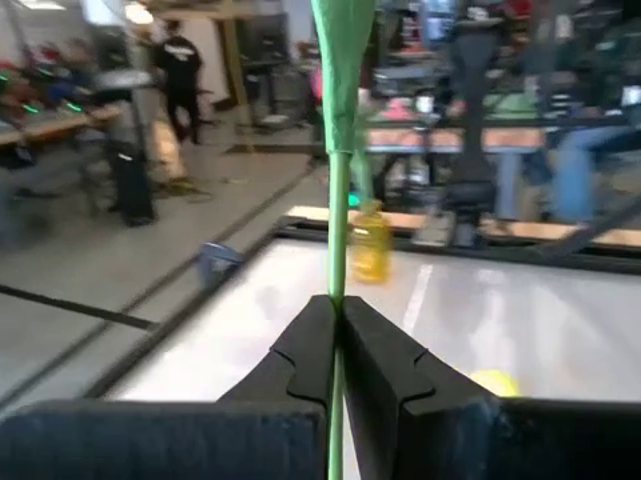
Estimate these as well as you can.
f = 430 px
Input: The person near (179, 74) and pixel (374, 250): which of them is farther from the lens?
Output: The person near (179, 74).
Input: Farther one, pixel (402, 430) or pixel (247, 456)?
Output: Pixel (402, 430).
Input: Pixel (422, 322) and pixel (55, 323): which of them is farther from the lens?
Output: Pixel (55, 323).
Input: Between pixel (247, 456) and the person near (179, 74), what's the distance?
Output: 16.4ft.
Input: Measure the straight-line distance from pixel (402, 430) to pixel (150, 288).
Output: 8.6ft.
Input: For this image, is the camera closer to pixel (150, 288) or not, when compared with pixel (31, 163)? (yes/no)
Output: Yes.
